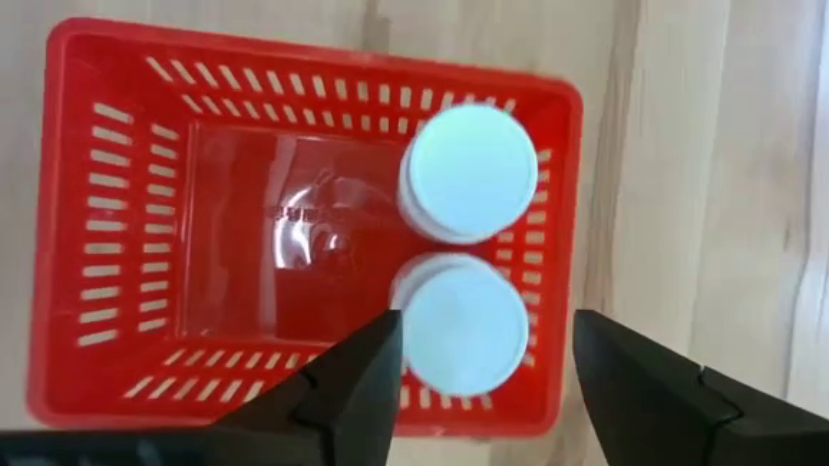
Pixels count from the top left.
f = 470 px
In this photo, which way must the red basket at (225, 241) travel vertically to reach the round cap at (472, 155): up or down?
Answer:
up
Horizontally in the image, is the round cap at (472, 155) on the left or the right of the red basket at (225, 241)?
Answer:
right
Is 80 millimeters forward too far, in the sense that the gripper's fingertips would go past the round cap at (472, 155)? True or false?
Answer:
true
